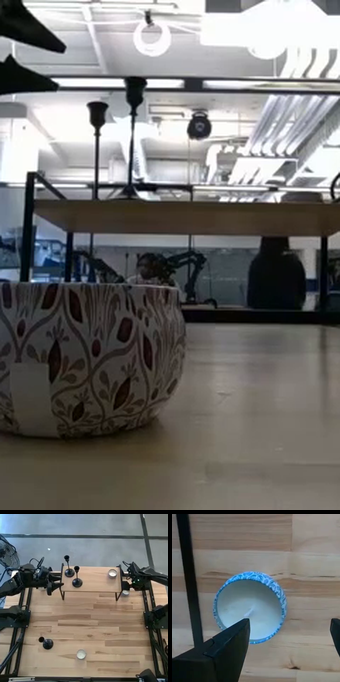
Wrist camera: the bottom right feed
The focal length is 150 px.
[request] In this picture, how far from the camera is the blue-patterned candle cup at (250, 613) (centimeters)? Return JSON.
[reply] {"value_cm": 13.6}
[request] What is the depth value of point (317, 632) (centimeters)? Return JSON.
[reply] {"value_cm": 16.1}
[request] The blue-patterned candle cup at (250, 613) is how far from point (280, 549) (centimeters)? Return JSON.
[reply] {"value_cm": 6.8}
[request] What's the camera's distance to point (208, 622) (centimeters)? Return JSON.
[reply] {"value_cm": 18.2}
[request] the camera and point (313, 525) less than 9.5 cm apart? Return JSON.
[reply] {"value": false}
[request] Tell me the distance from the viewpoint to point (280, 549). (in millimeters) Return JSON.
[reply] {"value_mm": 145}
